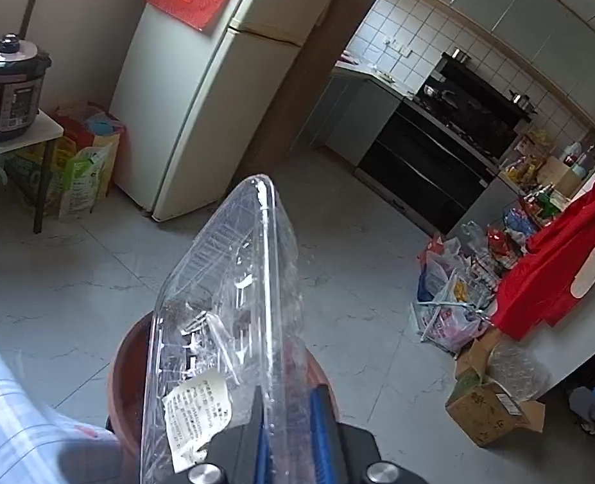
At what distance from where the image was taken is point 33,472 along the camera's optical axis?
0.583ft

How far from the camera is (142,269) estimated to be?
1.38m

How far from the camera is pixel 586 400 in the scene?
0.20 metres

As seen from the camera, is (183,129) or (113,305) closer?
(113,305)

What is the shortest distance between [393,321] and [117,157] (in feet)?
4.98

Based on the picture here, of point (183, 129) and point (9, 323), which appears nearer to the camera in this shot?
point (9, 323)

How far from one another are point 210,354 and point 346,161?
316.9 cm

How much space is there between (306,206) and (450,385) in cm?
131.6

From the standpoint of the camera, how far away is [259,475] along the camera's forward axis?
7.5 centimetres

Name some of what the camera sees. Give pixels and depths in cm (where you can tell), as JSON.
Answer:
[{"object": "clear plastic clamshell box", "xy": [226, 339]}, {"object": "brown bucket", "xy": [126, 385], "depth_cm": 34.3}]

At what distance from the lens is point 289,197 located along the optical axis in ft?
7.75

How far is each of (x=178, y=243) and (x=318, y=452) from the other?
62.04 inches

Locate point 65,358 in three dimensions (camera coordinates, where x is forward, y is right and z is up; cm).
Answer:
(97.1, -67.6, -31.5)

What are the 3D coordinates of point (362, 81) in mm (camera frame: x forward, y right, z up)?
(2907, 502, 1266)

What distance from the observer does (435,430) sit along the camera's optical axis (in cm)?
148.3

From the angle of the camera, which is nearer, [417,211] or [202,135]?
[202,135]

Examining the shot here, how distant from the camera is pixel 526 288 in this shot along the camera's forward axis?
1493 mm

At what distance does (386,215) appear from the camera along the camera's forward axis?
2928 millimetres
